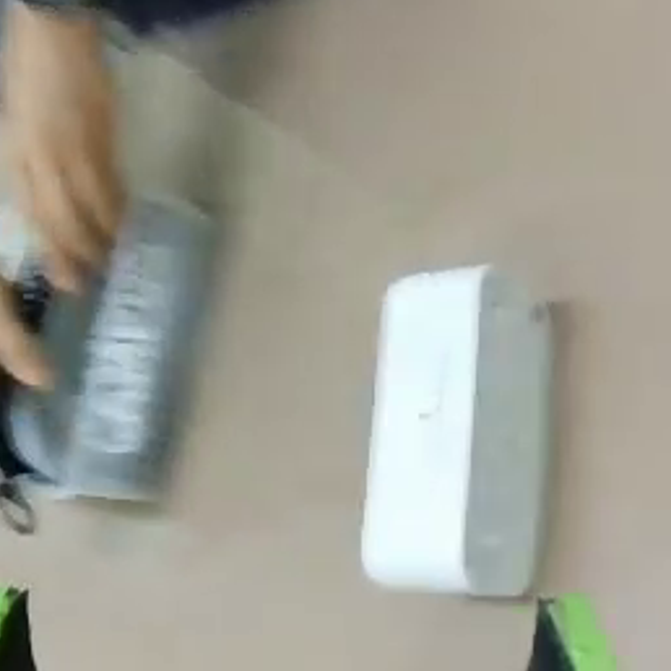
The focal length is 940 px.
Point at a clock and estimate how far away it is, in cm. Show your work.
Pixel: (456, 433)
Edges: (449, 595), (472, 265)
Apparent size = √((472 - 449)² + (595 - 265)²) = 331 px
Actual size ≈ 13.6 cm
Distance from the camera = focal length · actual size / apparent size = 940 · 13.6 / 331 = 38.6 cm
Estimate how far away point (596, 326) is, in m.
0.402
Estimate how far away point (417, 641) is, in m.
0.420
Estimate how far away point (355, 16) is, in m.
0.579
